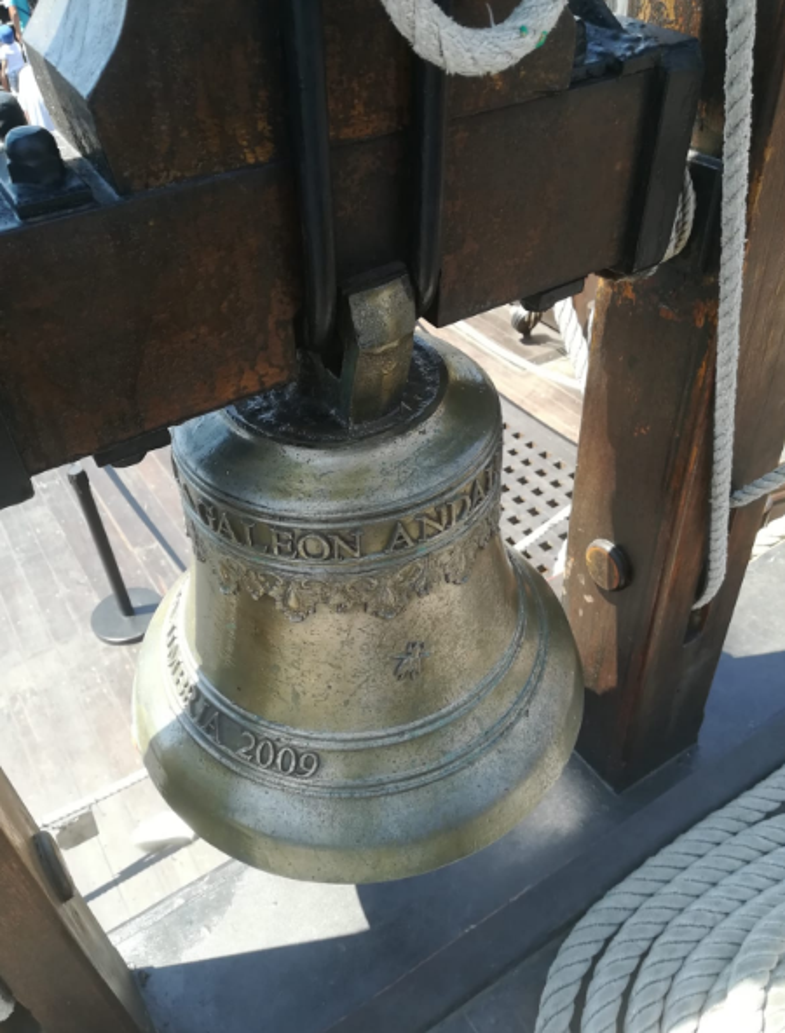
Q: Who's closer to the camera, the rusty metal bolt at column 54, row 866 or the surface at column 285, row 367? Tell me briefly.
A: That's the surface at column 285, row 367.
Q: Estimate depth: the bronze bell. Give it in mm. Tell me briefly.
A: About 870 mm from the camera.
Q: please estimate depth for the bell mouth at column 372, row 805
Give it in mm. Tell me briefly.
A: Roughly 907 mm from the viewpoint.
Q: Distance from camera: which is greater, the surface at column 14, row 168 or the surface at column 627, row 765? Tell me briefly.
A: The surface at column 627, row 765 lies farther out.
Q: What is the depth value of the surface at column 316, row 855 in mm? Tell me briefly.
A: Its depth is about 897 mm.
